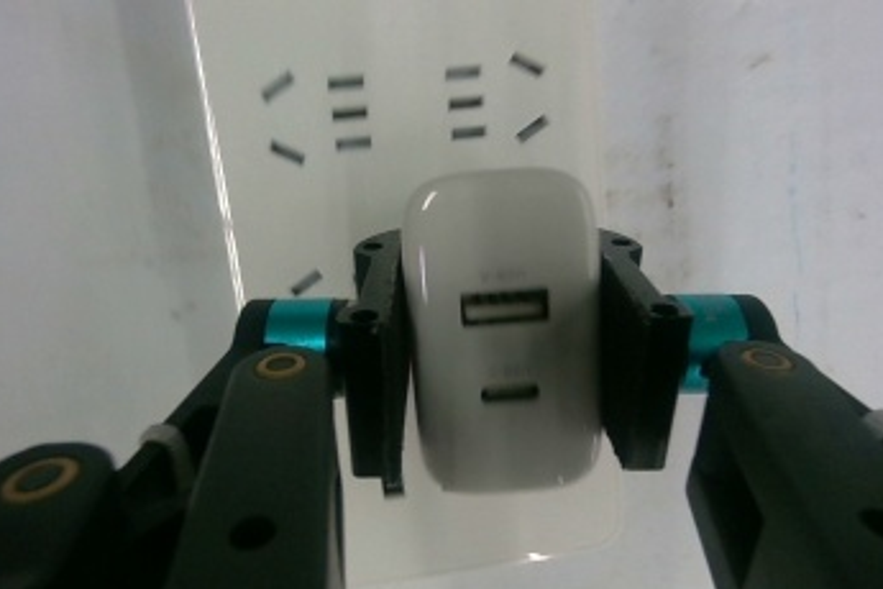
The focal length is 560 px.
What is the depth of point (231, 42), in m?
0.115
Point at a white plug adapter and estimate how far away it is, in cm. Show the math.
Position in the image: (497, 226)
Edges: (414, 331), (598, 329)
Size in pixels = sqrt((598 - 414)**2 + (331 - 329)**2) = 184 px
Actual size ~ 2.8 cm
Depth = focal length * actual size / size in pixels = 560 * 2.8 / 184 = 8.5 cm
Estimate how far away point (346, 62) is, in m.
0.118
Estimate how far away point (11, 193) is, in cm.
14.2
